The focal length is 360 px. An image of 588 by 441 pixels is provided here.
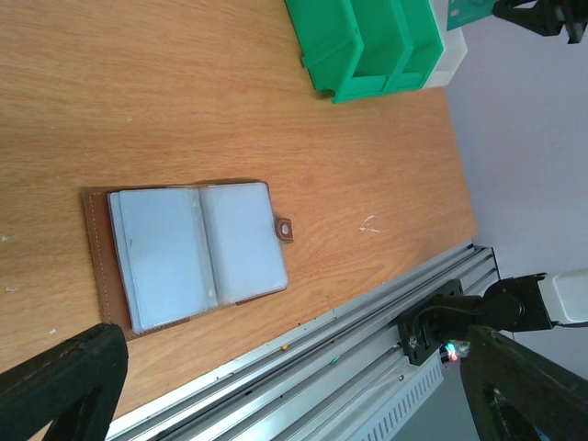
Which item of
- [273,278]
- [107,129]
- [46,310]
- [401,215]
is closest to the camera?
[46,310]

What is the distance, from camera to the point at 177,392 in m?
0.26

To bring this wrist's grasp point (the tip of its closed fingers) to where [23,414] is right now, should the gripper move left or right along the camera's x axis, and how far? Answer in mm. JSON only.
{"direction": "left", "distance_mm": 46}

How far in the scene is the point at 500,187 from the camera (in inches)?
27.66

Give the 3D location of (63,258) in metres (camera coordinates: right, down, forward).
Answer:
(-0.142, 0.025, 0.222)

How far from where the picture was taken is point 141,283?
24.1cm

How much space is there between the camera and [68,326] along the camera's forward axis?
218 mm

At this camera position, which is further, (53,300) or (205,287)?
(205,287)

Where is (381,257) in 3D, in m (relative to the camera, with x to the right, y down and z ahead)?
(0.117, 0.051, 0.464)

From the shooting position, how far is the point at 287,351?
13.44 inches

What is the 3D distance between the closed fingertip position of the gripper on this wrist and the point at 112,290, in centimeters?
18.4

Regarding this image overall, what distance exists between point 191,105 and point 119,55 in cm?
6.3

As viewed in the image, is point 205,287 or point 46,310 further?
point 205,287

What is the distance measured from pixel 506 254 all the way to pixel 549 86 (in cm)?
32.0

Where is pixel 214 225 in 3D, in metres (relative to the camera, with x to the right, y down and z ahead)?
(-0.061, 0.006, 0.287)

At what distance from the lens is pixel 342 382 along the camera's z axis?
37.4cm

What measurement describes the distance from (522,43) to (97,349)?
2.650ft

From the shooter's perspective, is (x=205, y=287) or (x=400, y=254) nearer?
(x=205, y=287)

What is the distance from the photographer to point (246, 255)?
0.973ft

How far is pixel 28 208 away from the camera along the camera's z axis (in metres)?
0.21

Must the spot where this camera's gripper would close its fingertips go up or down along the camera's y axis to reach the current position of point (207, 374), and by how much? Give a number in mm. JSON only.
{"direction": "down", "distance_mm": 87}

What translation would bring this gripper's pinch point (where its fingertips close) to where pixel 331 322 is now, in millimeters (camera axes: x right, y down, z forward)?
(42, 78, 287)

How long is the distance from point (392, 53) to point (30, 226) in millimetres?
425

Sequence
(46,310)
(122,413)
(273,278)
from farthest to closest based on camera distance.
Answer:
(273,278), (122,413), (46,310)

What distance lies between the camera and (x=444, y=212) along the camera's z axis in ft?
2.03

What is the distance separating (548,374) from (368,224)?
393mm

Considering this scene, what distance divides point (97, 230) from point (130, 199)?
0.03 metres
